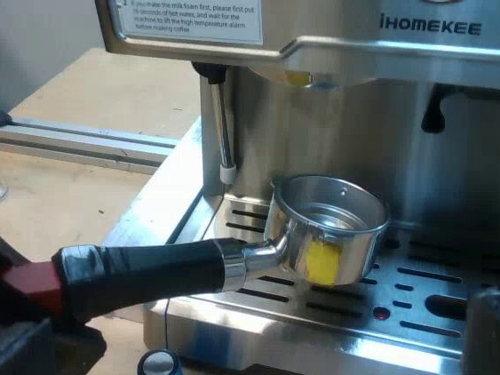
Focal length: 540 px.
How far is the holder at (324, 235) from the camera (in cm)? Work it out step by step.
Physical size ≈ 15.9 cm
Edges: (55, 268), (388, 220)
Apparent size = sqrt((388 - 55)^2 + (268 - 220)^2) = 336 px
Depth = focal length * physical size / apparent size = 540 * 15.9 / 336 = 25.6 cm
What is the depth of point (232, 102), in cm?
40.0
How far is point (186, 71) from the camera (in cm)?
76.7
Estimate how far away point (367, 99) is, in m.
0.366
